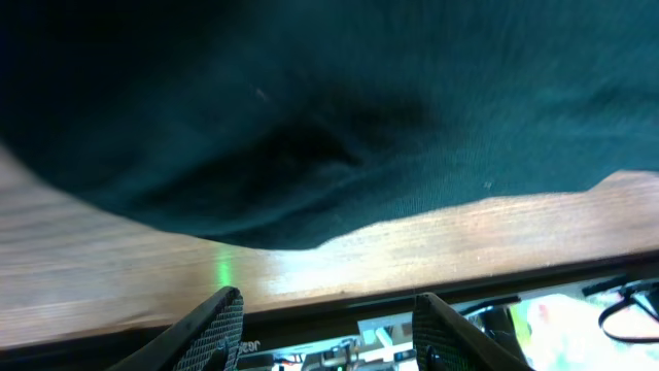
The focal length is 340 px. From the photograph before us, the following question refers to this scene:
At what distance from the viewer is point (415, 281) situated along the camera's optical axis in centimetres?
25.6

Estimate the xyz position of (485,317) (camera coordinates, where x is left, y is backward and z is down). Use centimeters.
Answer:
(-14.8, -31.8, 12.6)

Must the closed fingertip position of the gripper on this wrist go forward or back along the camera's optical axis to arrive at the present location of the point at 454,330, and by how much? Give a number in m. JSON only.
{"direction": "back", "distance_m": 0.027}

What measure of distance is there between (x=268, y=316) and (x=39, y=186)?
0.635 ft

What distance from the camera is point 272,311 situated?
0.819ft

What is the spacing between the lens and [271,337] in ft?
0.789

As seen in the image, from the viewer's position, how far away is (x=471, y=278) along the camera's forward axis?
0.964ft

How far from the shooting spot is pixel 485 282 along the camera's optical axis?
309 mm

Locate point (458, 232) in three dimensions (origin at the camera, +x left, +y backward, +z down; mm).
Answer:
(-68, -177, 24)

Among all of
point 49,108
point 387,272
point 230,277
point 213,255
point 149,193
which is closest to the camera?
point 49,108

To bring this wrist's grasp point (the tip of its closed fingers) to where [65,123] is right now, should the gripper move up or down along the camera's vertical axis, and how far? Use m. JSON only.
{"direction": "up", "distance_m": 0.047}

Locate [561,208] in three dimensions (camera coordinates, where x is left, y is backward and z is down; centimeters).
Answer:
(-12.4, -17.7, 1.2)

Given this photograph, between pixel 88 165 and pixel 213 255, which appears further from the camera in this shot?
pixel 213 255

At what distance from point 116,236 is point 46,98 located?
0.214 feet

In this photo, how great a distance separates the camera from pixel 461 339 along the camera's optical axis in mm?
65

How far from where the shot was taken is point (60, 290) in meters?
0.147

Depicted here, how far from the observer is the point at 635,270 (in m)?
0.356

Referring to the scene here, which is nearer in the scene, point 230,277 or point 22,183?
point 22,183

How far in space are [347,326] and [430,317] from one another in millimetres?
194

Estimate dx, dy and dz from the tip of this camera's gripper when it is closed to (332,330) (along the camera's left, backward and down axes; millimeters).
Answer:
(-2, -157, 75)

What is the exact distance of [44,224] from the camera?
10.0 cm

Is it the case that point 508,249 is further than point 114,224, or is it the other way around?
point 508,249

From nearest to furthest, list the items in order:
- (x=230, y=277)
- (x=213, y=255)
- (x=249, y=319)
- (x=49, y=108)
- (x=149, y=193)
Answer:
(x=49, y=108)
(x=149, y=193)
(x=213, y=255)
(x=230, y=277)
(x=249, y=319)

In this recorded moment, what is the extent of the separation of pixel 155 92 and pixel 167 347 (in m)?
0.049

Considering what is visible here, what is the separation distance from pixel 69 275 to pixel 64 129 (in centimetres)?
9.5

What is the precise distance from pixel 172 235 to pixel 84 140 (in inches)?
2.16

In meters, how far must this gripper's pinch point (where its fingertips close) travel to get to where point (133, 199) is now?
0.063
